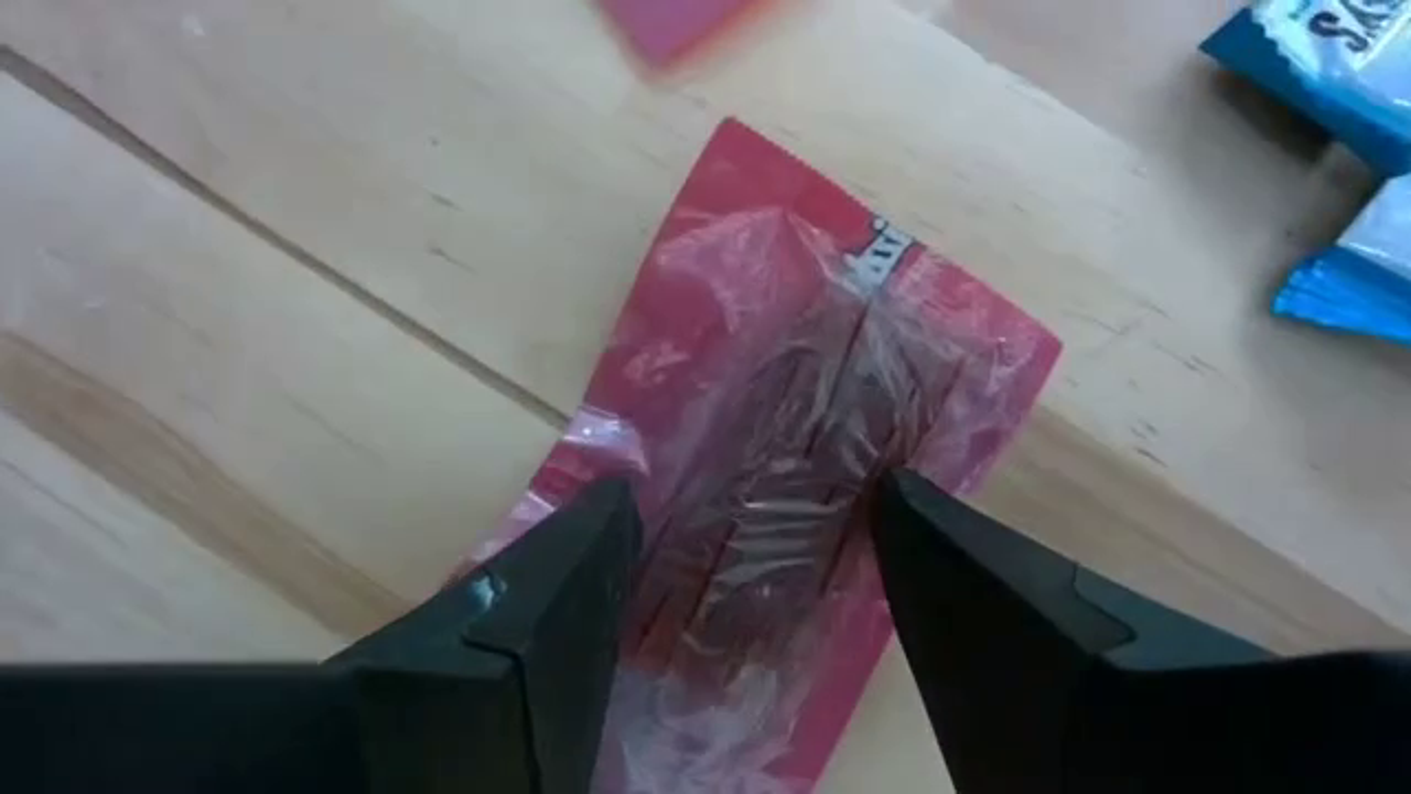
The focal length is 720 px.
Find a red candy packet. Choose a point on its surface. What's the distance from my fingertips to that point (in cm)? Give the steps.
Where the fingertips would meet: pixel (773, 515), depth ≈ 10.9 cm
Red candy packet: pixel (816, 362), depth ≈ 9.6 cm
Forward = object depth - fingertip depth = 9.6 - 10.9 = -1.3 cm
Right of the fingertips ≈ 0.5 cm
Down from the fingertips ≈ -2.3 cm
Distance = √(forward² + right² + down²) = √((-1.3)² + 0.5² + (-2.3)²) = 2.7 cm
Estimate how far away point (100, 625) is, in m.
0.090
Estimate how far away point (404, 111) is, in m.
0.095
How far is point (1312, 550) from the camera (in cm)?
10.0
